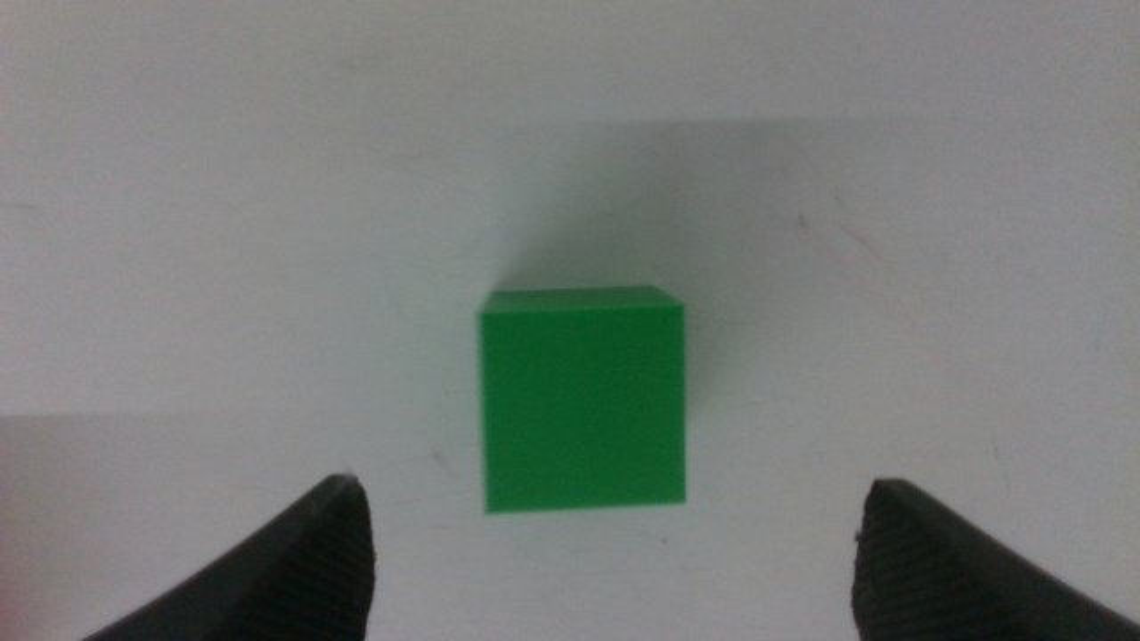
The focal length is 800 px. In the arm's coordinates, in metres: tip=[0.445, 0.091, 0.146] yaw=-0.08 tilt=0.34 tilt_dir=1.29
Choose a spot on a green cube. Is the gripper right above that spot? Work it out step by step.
Green cube: pixel (583, 399)
Going straight down, the gripper lands at: (572, 446)
Gap right in the picture ≈ 0.003 m
Gap up in the picture ≈ 0.011 m
Picture right, in the arm's axes = (cos(yaw), sin(yaw)) = (cos(-0.08), sin(-0.08)) = (0.997, -0.080)
Picture up, in the arm's axes = (-sin(yaw), cos(yaw)) = (0.080, 0.997)
Move = gap right * picture right + gap up * picture up = 0.003 * (0.997, -0.080) + 0.011 * (0.080, 0.997) = (0.004, 0.011) m
New position = tip + move = (0.445, 0.091) + (0.004, 0.011) = (0.449, 0.102) m
Distance to move = sqrt(0.004^2 + 0.011^2) = 0.012 m
Lined up (within 0.02 m)? 0.012 < 0.02, so yes
